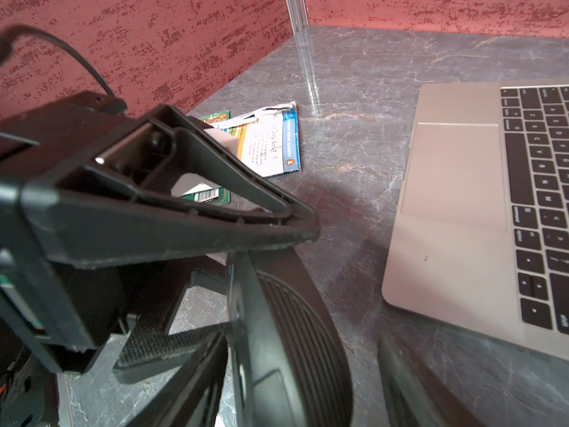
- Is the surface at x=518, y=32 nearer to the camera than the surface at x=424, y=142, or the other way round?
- the surface at x=424, y=142
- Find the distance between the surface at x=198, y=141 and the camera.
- 9.9 cm
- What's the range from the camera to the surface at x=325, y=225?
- 26.1 cm
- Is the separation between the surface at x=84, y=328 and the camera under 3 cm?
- no
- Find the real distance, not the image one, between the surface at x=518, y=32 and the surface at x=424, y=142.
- 31.1 cm
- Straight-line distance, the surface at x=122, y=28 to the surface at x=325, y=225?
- 50.9 cm
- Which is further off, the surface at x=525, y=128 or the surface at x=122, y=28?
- the surface at x=122, y=28
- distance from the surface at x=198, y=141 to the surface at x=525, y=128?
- 33.2 cm
